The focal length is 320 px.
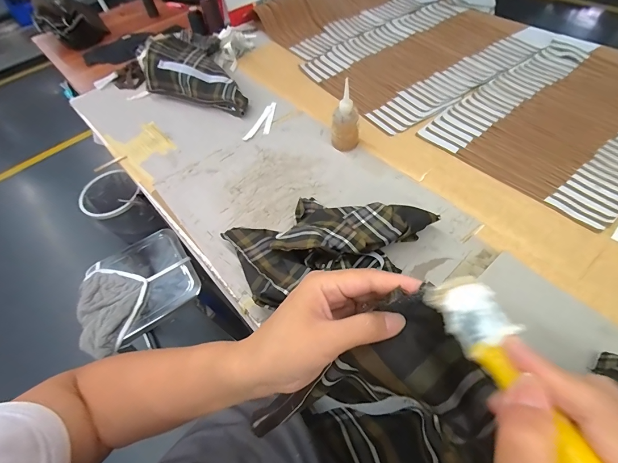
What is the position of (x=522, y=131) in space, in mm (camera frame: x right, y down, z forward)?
(507, -238, 759)

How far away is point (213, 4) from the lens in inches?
44.10

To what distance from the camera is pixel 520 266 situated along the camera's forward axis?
0.569m

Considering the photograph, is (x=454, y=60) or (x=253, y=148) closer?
(x=253, y=148)

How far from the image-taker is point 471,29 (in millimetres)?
1012

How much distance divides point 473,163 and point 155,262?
34.32 inches

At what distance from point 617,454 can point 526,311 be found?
1.572ft

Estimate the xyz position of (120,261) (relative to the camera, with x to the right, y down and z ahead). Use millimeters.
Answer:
(-554, 88, 935)

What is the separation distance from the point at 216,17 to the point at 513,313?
129.2cm

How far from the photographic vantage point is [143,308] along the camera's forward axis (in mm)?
858

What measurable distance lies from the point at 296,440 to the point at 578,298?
537mm

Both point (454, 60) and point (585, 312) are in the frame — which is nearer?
point (585, 312)

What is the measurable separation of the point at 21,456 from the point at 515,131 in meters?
0.955

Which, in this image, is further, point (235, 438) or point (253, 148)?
point (253, 148)

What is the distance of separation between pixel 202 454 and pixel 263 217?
0.418 meters

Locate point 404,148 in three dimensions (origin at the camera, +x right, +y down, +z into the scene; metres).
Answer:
(0.226, -0.198, 0.760)

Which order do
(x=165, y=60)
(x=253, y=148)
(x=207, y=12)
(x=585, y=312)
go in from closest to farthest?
(x=585, y=312)
(x=253, y=148)
(x=165, y=60)
(x=207, y=12)

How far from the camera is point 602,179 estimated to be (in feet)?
2.163

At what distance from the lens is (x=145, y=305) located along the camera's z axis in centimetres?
86.2

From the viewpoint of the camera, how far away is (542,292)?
0.540m

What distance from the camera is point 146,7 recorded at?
1.269 meters

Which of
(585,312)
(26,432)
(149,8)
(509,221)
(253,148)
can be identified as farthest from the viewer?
(149,8)

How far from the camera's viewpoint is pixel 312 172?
732 mm
